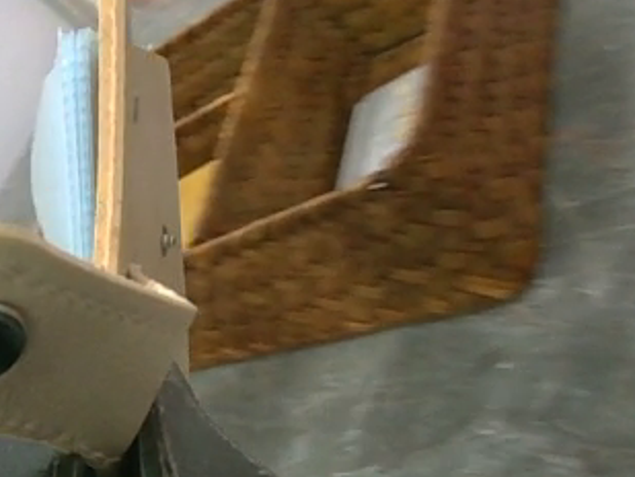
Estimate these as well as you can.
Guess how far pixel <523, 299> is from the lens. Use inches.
13.7 in
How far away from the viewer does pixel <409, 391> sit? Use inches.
14.0 in
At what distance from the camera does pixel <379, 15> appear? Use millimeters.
491 mm
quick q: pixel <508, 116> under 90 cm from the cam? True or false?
true
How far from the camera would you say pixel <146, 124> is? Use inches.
4.8 in
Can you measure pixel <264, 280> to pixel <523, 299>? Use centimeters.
9.7 cm
